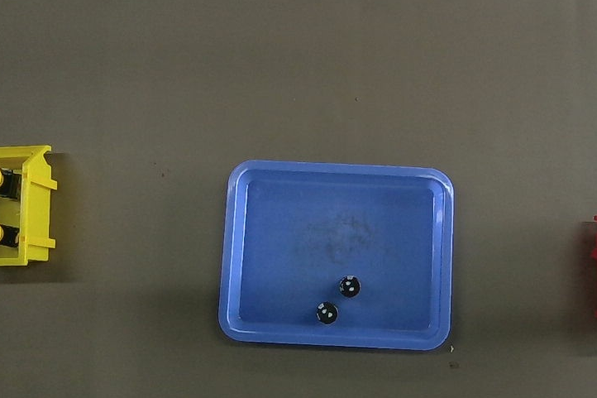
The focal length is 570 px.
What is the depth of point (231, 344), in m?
0.84
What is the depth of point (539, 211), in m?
0.86
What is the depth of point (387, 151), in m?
0.87
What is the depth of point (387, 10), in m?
0.89
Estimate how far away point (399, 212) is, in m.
0.85
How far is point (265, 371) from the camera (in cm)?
83.5
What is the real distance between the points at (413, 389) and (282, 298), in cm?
23.5
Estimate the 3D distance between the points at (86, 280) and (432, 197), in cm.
53.1
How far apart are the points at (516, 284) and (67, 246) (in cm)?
67.4
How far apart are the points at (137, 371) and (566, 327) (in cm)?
63.8
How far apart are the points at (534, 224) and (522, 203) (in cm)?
3.6
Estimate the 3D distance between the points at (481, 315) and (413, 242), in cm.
14.8
